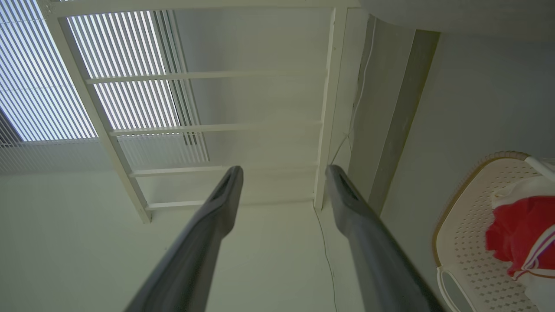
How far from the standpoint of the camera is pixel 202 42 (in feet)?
2.682

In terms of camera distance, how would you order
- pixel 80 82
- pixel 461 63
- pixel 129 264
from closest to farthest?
pixel 461 63
pixel 80 82
pixel 129 264

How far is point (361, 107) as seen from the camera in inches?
33.68

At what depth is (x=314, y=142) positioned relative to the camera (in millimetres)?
1074

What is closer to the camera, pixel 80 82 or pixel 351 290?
pixel 80 82

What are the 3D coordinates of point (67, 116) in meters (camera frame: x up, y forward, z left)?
(0.183, 0.957, 0.987)

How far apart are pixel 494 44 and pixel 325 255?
928mm

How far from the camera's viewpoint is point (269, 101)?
975 mm

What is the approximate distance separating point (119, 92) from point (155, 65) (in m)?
0.166

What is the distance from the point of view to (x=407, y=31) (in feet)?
1.795

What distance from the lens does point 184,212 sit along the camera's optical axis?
1.007 m

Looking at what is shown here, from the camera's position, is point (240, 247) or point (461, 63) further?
point (240, 247)

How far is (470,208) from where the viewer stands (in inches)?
14.54

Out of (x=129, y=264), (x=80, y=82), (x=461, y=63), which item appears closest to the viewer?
(x=461, y=63)

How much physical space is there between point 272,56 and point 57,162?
1.238 m

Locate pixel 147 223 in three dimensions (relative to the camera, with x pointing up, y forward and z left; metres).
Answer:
(-0.325, 0.992, 0.615)

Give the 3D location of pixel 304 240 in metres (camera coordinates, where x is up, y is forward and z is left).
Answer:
(-0.401, 0.998, -0.127)

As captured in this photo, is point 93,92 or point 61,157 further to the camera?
point 61,157

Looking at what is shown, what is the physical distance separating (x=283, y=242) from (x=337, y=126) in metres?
0.612

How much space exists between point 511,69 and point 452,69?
0.144 m

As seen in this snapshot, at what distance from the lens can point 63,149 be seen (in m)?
1.025

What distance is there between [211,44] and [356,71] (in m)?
0.606

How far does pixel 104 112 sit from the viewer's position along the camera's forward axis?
0.728 m
